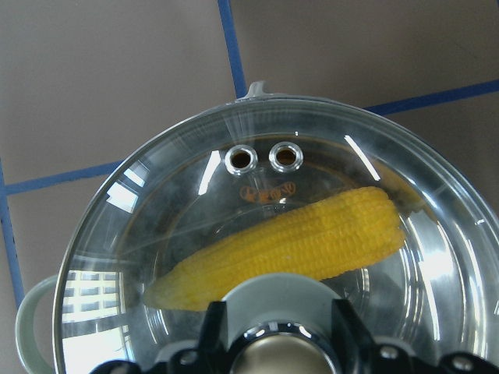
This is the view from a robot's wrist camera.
Compute the left/right, up/down and forward/back components of the move to the lid, in the hand frame.
The move is 5.3 cm to the left, 5.3 cm up and 7.2 cm forward.
